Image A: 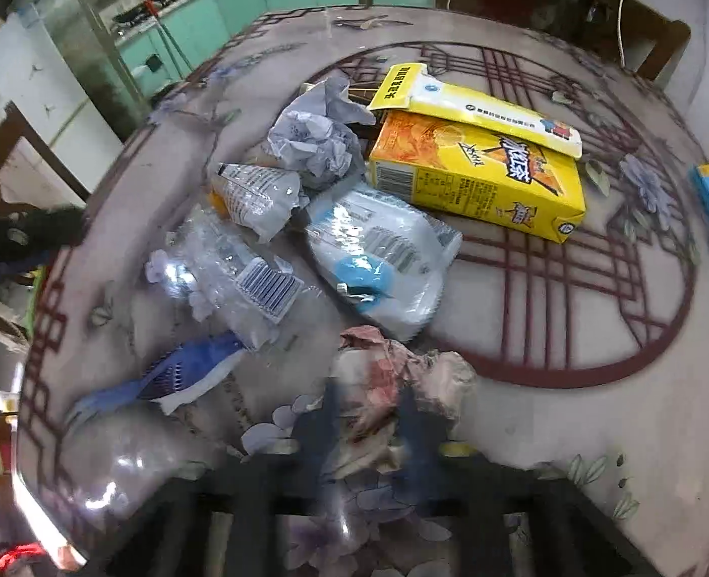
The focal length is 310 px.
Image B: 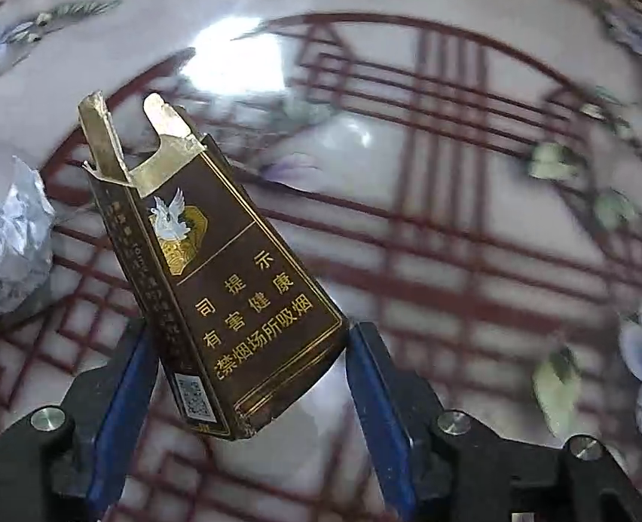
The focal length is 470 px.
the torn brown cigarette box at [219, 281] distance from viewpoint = 11.3 centimeters.
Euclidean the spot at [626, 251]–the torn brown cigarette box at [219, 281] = 24.2 centimeters.
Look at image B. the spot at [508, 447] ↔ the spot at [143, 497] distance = 15.4 centimeters.
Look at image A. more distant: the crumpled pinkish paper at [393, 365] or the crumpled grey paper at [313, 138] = The crumpled grey paper.
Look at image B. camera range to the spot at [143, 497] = 16.7 centimeters.
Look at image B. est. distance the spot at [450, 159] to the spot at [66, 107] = 24.2 centimeters.
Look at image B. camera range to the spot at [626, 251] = 23.5 centimeters.
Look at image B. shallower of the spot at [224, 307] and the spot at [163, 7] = The spot at [224, 307].
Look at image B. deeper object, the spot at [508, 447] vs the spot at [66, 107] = The spot at [66, 107].
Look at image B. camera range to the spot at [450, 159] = 25.4 centimeters.
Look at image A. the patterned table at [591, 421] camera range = 13.0 centimeters.
